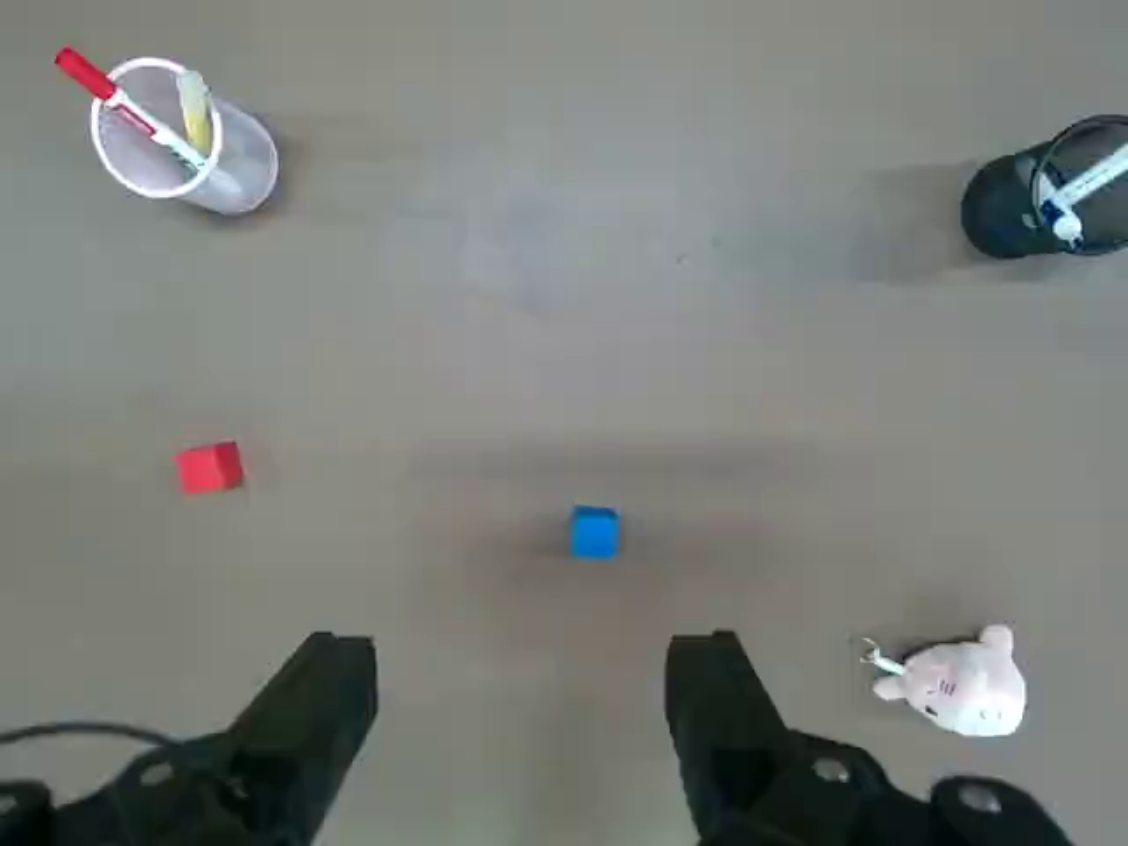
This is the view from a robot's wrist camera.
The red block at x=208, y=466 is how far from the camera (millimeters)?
Around 560 mm
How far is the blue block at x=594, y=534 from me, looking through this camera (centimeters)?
Around 56.3 cm
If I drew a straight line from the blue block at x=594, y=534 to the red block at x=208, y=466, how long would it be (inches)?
Around 12.7 in
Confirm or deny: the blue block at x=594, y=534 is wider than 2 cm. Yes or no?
Yes
